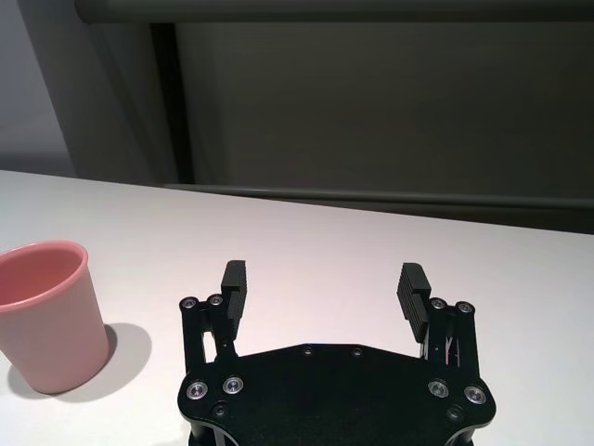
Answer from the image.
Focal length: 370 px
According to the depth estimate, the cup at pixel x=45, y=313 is 8 inches from the camera.
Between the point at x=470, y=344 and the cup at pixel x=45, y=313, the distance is 9 inches.
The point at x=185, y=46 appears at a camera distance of 34 inches.
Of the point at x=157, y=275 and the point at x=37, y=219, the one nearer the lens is the point at x=157, y=275.
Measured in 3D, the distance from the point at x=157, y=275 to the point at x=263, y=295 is 4 inches.
